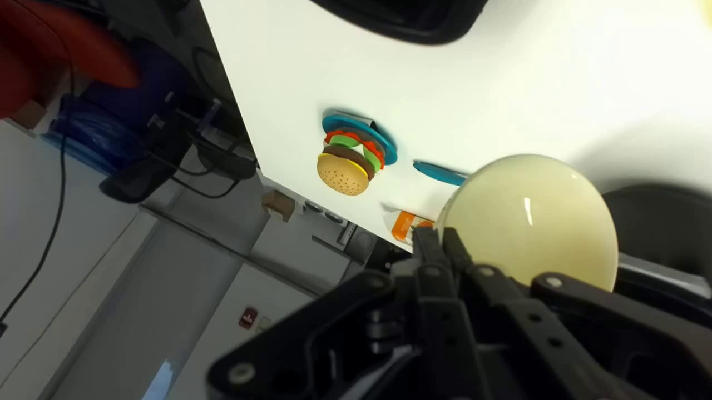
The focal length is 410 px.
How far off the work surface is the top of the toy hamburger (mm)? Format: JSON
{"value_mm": 63}
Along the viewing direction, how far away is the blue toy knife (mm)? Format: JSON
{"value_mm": 452}
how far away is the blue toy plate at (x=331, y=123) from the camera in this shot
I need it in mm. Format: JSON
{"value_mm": 454}
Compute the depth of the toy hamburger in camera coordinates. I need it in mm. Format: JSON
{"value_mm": 449}
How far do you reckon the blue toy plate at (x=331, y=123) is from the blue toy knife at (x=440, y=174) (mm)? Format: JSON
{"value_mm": 134}
